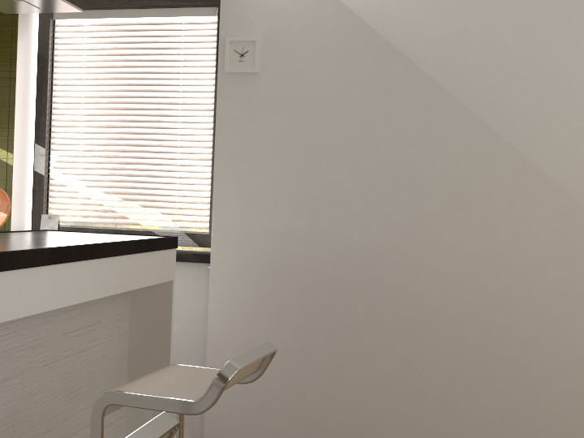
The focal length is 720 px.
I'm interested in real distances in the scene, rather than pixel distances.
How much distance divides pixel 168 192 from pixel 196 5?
1070 mm

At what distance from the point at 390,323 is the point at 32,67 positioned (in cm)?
257

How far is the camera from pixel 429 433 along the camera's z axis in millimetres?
3517

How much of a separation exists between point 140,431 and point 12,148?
10.3 feet

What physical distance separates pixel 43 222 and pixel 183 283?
2.99ft

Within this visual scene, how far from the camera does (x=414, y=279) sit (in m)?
3.52

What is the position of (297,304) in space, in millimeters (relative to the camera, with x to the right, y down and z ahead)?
(26, 433, 3648)

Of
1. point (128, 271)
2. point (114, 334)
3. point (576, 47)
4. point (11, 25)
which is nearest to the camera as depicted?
point (128, 271)

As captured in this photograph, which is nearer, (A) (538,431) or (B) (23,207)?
(A) (538,431)

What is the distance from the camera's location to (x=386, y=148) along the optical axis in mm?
3547

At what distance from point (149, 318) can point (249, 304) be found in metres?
0.63

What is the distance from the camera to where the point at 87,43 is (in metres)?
4.21

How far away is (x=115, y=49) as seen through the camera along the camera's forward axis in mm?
4168

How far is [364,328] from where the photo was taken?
3579 mm

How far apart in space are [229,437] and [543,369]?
1601 millimetres

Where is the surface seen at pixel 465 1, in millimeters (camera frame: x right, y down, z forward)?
(835, -1046, 3461)

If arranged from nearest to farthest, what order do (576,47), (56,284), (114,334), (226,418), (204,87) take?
(56,284), (114,334), (576,47), (226,418), (204,87)

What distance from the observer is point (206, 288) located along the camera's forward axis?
3869 millimetres

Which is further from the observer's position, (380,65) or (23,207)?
(23,207)

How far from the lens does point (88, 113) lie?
13.8 ft

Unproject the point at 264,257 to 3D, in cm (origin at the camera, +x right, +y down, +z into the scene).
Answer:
(-14, 20, 368)

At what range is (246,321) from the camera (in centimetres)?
371

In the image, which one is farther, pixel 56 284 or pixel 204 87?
pixel 204 87
